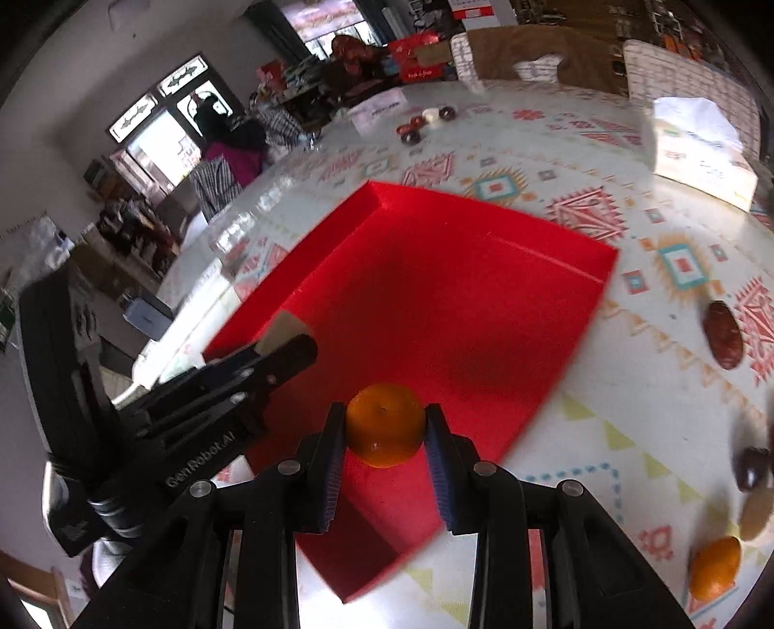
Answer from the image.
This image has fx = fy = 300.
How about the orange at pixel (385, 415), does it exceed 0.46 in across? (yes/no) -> yes
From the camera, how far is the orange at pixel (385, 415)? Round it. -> 10 cm
